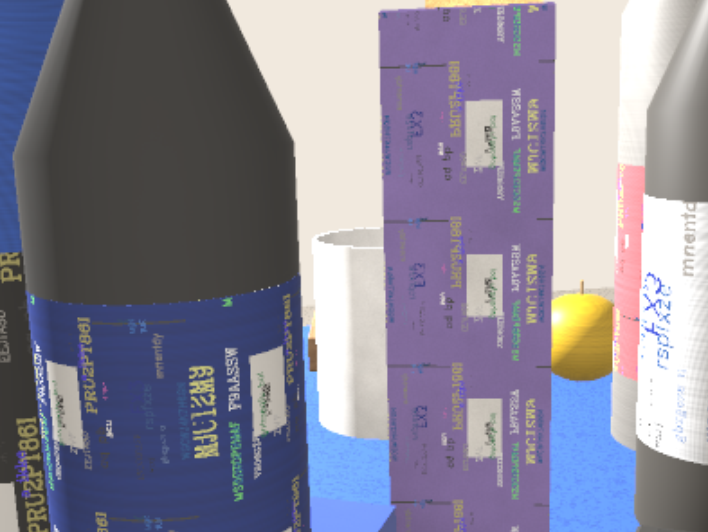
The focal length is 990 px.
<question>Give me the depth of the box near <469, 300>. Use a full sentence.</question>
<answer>The box near <469, 300> appears at a camera distance of 14.1 inches.</answer>
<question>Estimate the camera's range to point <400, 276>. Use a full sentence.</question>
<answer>Point <400, 276> sits 14.1 inches from the camera.</answer>
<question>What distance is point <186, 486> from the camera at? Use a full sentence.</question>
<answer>From where the picture was taken, point <186, 486> is about 9.8 inches away.</answer>
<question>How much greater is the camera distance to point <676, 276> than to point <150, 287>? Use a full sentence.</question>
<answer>With point <150, 287> set to zero depth, point <676, 276> sits at 6.8 inches.</answer>
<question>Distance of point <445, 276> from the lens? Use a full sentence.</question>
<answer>The camera depth at point <445, 276> is 14.1 inches.</answer>
